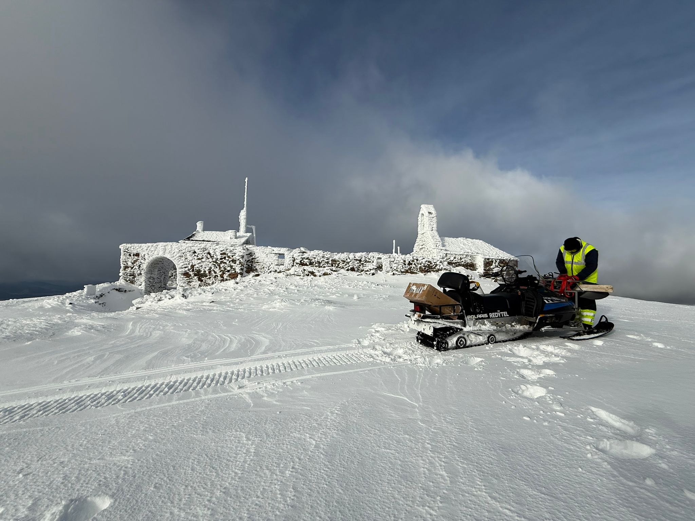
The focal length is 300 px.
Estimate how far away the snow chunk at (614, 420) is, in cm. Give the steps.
Opposite edges: (589, 408), (640, 430)
Actual size ≈ 35.7 cm
Size in pixels = √((640 − 589)² + (430 − 408)²) = 56 px
Depth = focal length × actual size / size in pixels = 300 × 35.7 / 56 = 191.2 cm
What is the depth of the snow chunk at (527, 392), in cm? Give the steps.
Opposite edges: (512, 388), (546, 394)
Actual size ≈ 27.8 cm
Size in pixels = √((546 − 512)² + (394 − 388)²) = 35 px
Depth = focal length × actual size / size in pixels = 300 × 27.8 / 35 = 238.3 cm
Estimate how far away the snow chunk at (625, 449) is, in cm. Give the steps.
Opposite edges: (596, 449), (654, 449)
Actual size ≈ 31.6 cm
Size in pixels = 654 − 596 = 58 px
Depth = focal length × actual size / size in pixels = 300 × 31.6 / 58 = 163.4 cm
